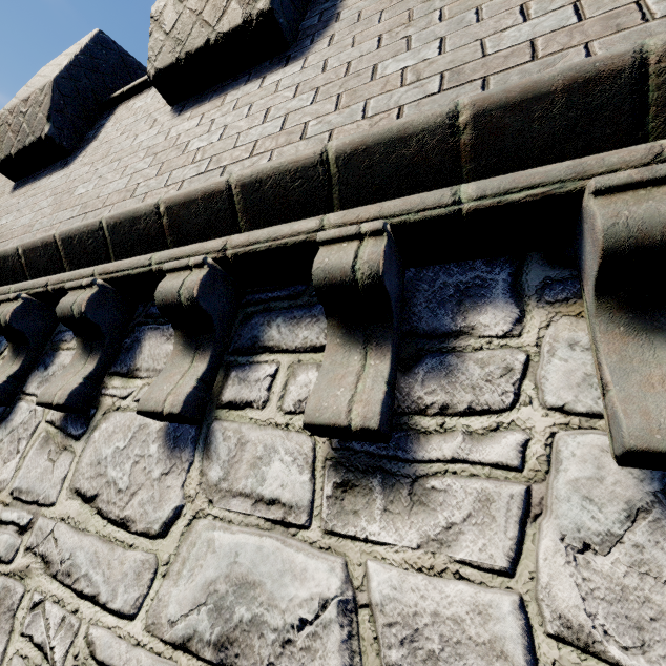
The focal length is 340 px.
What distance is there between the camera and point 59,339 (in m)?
2.77

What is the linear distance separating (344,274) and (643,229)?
37.2 inches

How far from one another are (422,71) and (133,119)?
10.7 ft

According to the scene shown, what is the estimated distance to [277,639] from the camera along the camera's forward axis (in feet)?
3.77

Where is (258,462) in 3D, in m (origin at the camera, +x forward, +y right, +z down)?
(1.49, -0.33, 0.58)

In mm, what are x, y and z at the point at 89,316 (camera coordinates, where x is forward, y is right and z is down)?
(2204, -1592, -104)

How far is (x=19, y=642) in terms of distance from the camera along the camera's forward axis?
1573 millimetres

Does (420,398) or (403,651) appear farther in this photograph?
(420,398)

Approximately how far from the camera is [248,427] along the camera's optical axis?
160 centimetres

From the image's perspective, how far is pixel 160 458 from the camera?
1.74 m

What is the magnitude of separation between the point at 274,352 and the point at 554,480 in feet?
4.17

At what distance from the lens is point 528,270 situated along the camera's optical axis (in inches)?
54.8

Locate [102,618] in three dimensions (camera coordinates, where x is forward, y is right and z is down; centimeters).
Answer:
(146, -100, 124)

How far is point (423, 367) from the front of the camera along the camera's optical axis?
4.55ft

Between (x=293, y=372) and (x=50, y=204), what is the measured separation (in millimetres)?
3426

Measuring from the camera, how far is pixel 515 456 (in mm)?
1114

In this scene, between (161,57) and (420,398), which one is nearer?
(420,398)

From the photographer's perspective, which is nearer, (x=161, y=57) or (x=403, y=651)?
(x=403, y=651)

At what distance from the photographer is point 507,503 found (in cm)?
106

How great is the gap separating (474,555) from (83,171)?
14.5 ft

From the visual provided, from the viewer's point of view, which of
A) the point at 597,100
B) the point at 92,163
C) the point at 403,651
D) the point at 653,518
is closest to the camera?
the point at 653,518

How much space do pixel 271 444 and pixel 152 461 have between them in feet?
2.38

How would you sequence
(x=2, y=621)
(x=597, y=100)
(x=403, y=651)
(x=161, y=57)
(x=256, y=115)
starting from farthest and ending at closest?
1. (x=161, y=57)
2. (x=256, y=115)
3. (x=2, y=621)
4. (x=597, y=100)
5. (x=403, y=651)
